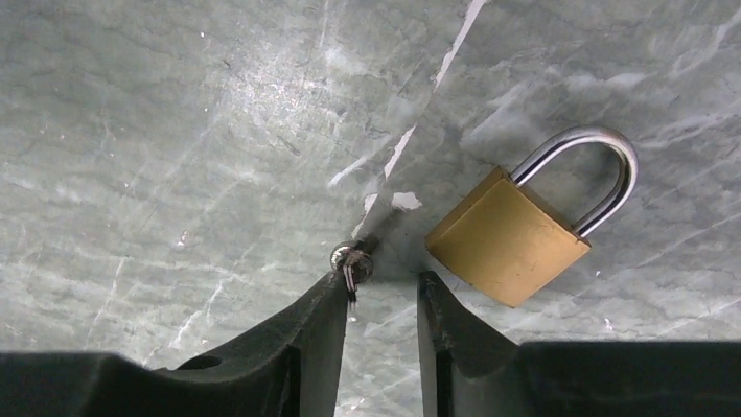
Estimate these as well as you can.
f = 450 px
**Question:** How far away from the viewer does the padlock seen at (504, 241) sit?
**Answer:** The padlock seen at (504, 241) sits about 13cm away.

